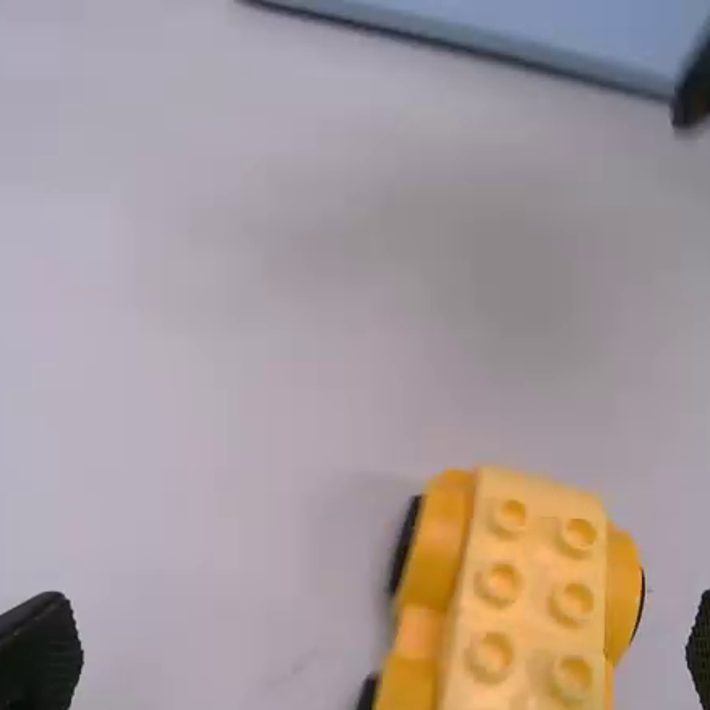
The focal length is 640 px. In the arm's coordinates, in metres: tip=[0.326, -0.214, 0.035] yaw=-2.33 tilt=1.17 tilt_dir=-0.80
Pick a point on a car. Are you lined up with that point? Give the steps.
Car: pixel (530, 634)
Going straight down, the gripper lands at: (370, 702)
Gap right in the picture ≈ 0.033 m
Gap up in the picture ≈ 0.012 m
Picture right, in the arm's axes = (cos(yaw), sin(yaw)) = (cos(-2.33), sin(-2.33)) = (-0.688, -0.725)
Picture up, in the arm's axes = (-sin(yaw), cos(yaw)) = (0.725, -0.688)
Move = gap right * picture right + gap up * picture up = 0.033 * (-0.688, -0.725) + 0.012 * (0.725, -0.688) = (-0.014, -0.032) m
Target = tip + move = (0.326, -0.214) + (-0.014, -0.032) = (0.312, -0.246) m
Distance to move = sqrt((-0.014)^2 + (-0.032)^2) = 0.035 m
Lined up (within 0.02 m)? 0.035 >= 0.02, so no
